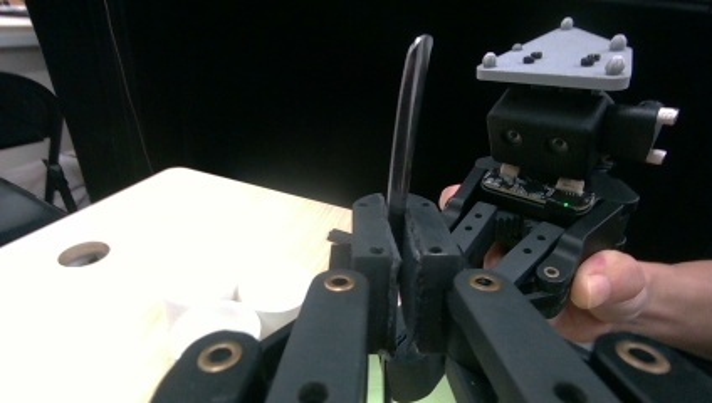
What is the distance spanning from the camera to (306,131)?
3.721ft

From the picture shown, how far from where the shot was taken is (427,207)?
10.2 cm

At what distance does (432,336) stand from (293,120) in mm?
1115

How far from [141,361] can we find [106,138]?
1.31 m

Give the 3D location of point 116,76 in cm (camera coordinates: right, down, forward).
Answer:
(-84.4, -44.0, 126.9)

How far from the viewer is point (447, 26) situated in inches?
33.87

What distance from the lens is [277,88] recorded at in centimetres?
111.0

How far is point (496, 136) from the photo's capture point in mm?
176

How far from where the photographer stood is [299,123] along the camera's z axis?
113.0cm

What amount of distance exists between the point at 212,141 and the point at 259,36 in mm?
435

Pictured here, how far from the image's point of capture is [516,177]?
0.18 metres

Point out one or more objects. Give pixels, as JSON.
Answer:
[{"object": "spoon", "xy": [408, 126]}]

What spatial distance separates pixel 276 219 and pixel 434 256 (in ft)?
1.60

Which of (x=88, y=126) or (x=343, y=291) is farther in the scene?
(x=88, y=126)

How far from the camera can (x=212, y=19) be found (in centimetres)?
109.9

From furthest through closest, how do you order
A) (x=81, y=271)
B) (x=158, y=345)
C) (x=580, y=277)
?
1. (x=81, y=271)
2. (x=158, y=345)
3. (x=580, y=277)

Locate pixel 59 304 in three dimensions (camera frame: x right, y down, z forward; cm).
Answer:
(-29.4, 10.2, 35.7)
